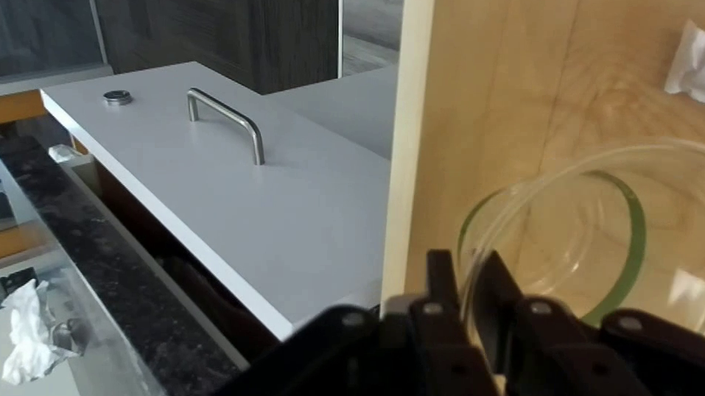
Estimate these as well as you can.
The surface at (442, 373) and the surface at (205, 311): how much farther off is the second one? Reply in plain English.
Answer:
Just about 26.7 cm.
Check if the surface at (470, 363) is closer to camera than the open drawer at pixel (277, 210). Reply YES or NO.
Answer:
YES
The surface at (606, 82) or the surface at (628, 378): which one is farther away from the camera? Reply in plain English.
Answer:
The surface at (606, 82) is more distant.
